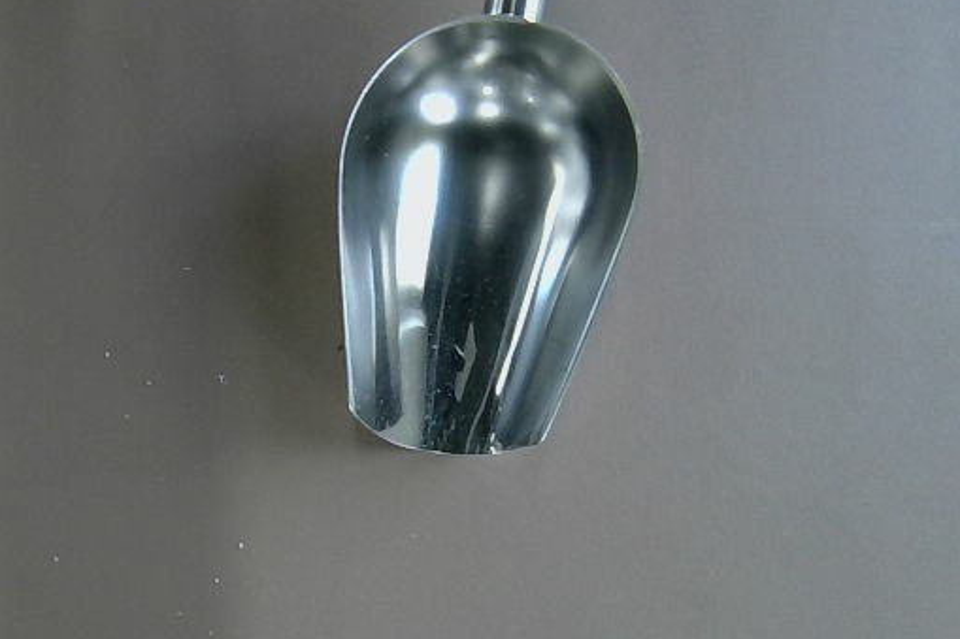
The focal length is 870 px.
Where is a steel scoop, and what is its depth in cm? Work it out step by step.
Location: (489, 230)
Opposite edges: (338, 200), (632, 200)
Span in the image = 632 − 338 = 294 px
Actual span ≈ 9.5 cm
Distance = focal length × actual span ÷ span in the image = 870 × 9.5 ÷ 294 = 28.1 cm
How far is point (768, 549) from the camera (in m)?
0.32
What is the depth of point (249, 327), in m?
0.32
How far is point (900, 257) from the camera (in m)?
0.32
